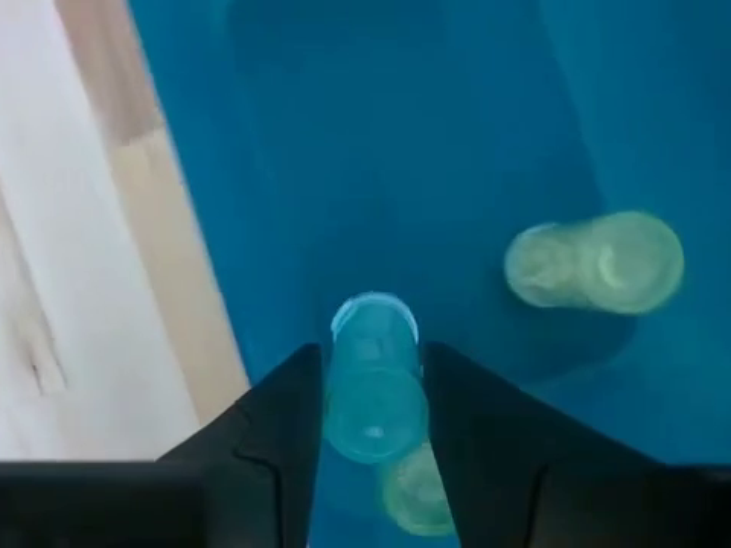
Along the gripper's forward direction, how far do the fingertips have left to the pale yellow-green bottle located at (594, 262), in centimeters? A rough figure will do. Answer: ~1 centimeter.
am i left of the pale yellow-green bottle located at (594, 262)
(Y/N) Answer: Y.
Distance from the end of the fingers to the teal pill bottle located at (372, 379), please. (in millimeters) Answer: ~16 millimeters.
